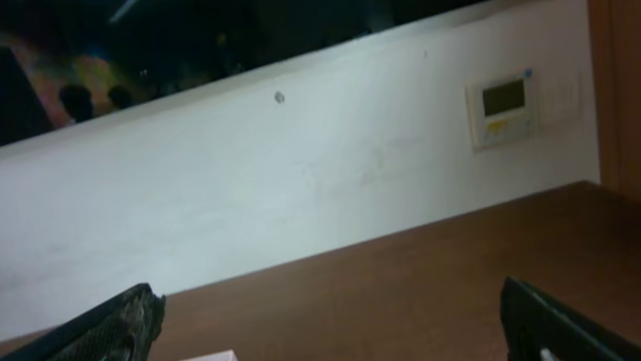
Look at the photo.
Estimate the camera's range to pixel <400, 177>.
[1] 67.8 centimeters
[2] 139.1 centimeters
1
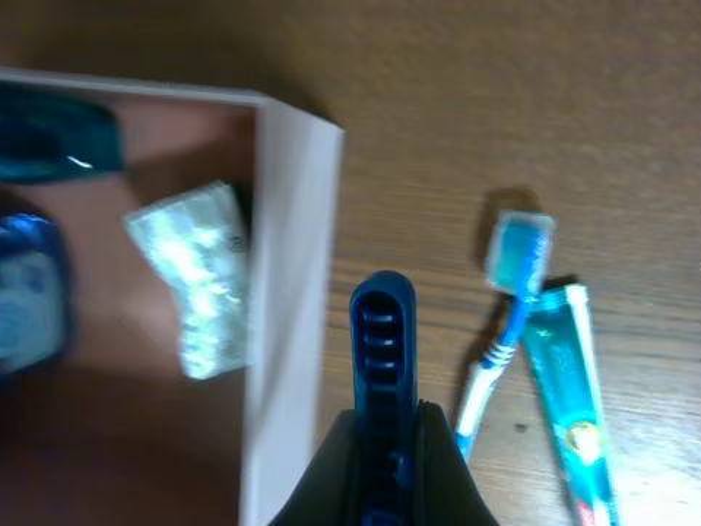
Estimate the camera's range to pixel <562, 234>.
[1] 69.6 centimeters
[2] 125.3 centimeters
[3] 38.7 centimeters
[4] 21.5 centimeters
4
